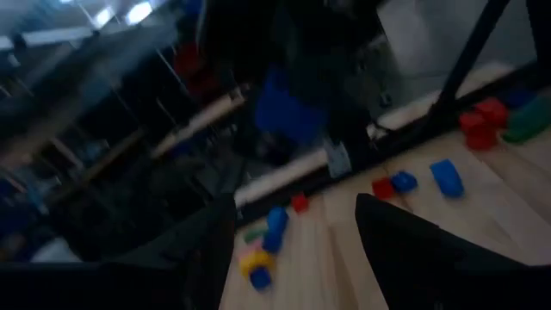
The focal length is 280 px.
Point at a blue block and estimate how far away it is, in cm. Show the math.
Pixel: (444, 172)
Edge pixels: (439, 162), (456, 197)
Apparent span = sqrt((456 - 439)^2 + (197 - 162)^2) = 39 px
Real span ≈ 6.0 cm
Depth = focal length * real span / apparent span = 280 * 6.0 / 39 = 43.1 cm
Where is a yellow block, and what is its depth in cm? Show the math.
Pixel: (259, 258)
Edge pixels: (239, 266), (272, 258)
Apparent span = sqrt((272 - 239)^2 + (266 - 258)^2) = 34 px
Real span ≈ 6.5 cm
Depth = focal length * real span / apparent span = 280 * 6.5 / 34 = 53.5 cm
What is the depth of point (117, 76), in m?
3.349
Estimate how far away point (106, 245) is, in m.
2.809
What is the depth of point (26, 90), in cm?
322.3
